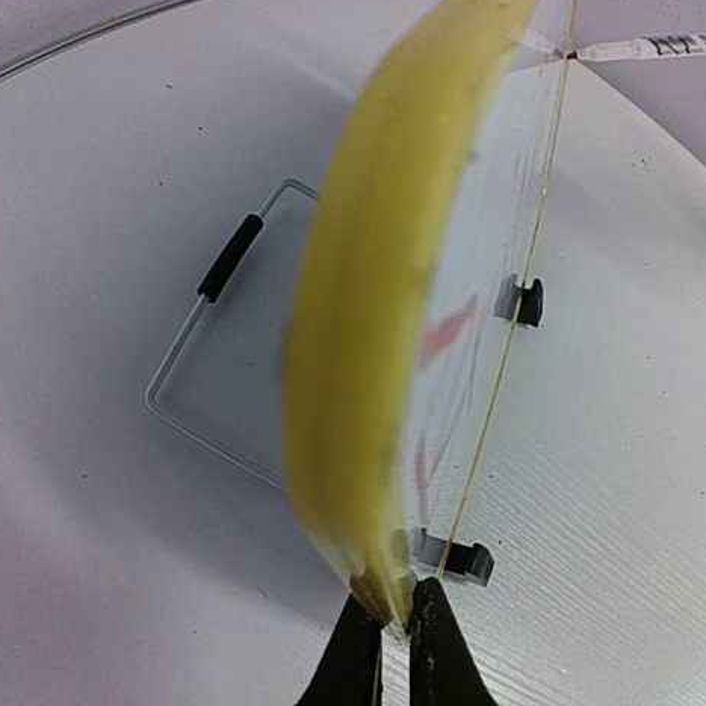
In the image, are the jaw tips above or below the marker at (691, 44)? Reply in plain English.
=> In the image, the jaw tips are below the marker at (691, 44).
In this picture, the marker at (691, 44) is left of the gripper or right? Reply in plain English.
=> Measured against the claw, the marker at (691, 44) lies right.
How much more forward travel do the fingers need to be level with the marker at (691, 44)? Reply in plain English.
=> Counting only the direction the gripper points, the marker at (691, 44) is ahead of the jaw tips by 15.5 cm.
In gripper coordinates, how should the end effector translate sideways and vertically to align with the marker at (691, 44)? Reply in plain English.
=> In the gripper's frame, pointing the fingers straight at the marker at (691, 44) calls for a shift of 12.8 cm right and 12.6 cm up.
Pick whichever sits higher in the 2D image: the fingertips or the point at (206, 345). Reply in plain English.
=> In the 2D image, the point at (206, 345) appears higher than the fingertips.
